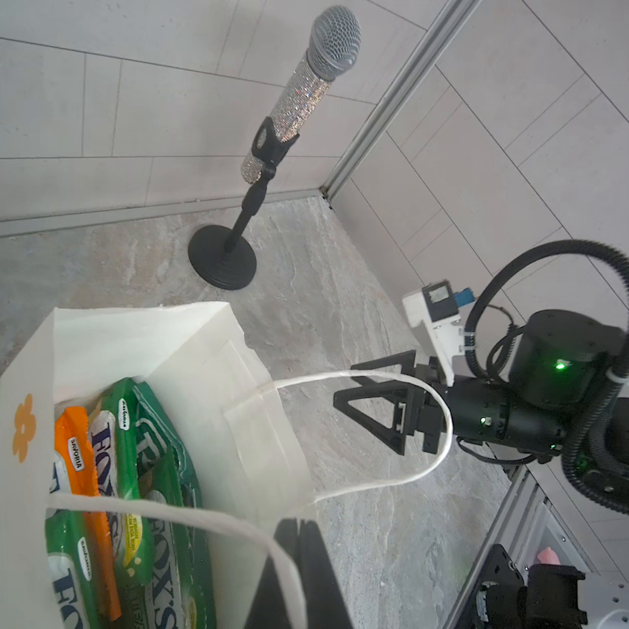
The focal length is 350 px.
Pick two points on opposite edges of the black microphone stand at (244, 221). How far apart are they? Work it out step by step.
Real span ≈ 23.2 cm
Edges: (207, 281), (298, 134)
Span in pixels = √((298 - 207)² + (281 - 134)²) = 173 px
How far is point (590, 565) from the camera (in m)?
0.715
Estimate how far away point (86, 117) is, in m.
0.399
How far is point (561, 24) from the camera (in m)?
0.524
